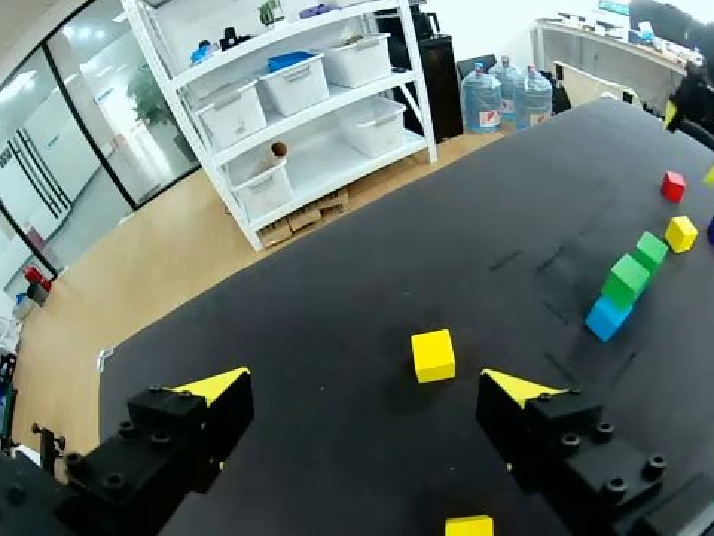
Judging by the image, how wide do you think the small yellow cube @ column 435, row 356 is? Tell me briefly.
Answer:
The physical width of the small yellow cube @ column 435, row 356 comes out to 3.0 cm.
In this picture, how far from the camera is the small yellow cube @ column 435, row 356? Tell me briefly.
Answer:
The camera sees the small yellow cube @ column 435, row 356 at a depth of 21.9 cm.
